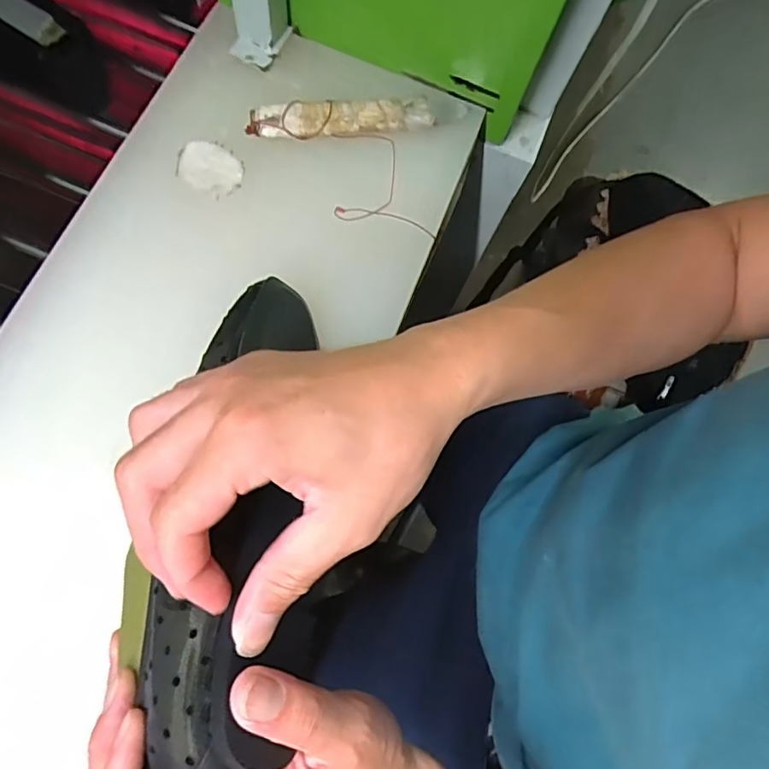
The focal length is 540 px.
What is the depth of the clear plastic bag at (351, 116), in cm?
41.0
